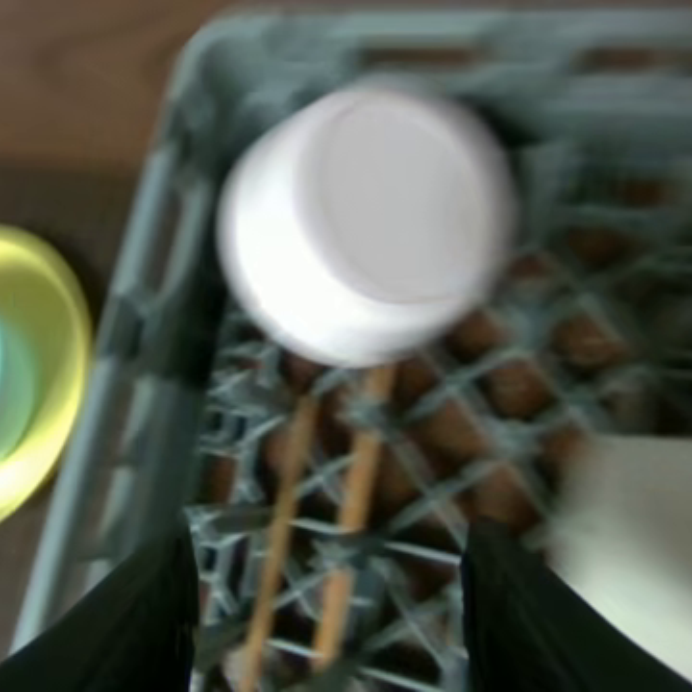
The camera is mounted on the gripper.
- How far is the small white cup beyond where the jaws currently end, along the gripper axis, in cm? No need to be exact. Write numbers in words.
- sixteen centimetres
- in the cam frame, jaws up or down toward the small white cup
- up
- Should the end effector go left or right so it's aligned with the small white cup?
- right
